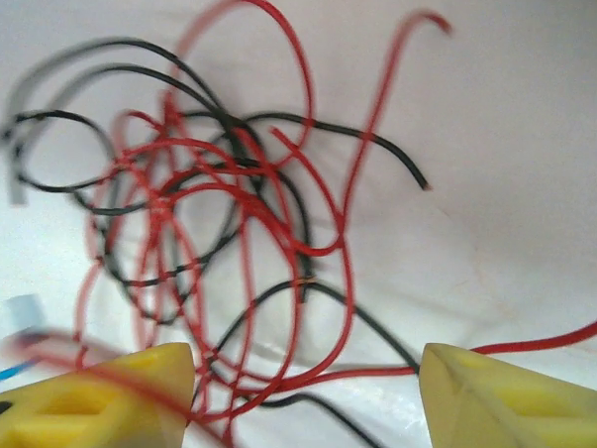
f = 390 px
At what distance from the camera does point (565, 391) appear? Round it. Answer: Point (565, 391) lies at roughly 0.07 meters from the camera.
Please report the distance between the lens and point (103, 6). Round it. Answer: In camera coordinates, point (103, 6) has a depth of 0.23 meters.
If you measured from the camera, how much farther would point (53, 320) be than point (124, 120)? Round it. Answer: Behind point (124, 120), at a greater camera distance, sits point (53, 320), by 0.03 meters.
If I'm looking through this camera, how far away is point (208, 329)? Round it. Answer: Seen from the camera, point (208, 329) lies at a depth of 0.20 meters.
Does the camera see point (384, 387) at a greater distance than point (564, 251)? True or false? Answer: true
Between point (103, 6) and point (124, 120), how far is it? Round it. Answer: From point (124, 120) to point (103, 6) it is 0.07 meters.
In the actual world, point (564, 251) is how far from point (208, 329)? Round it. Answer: The direct distance between point (564, 251) and point (208, 329) works out to 0.16 meters.
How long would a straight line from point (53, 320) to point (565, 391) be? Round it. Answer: distance from point (53, 320) to point (565, 391) is roughly 0.29 meters
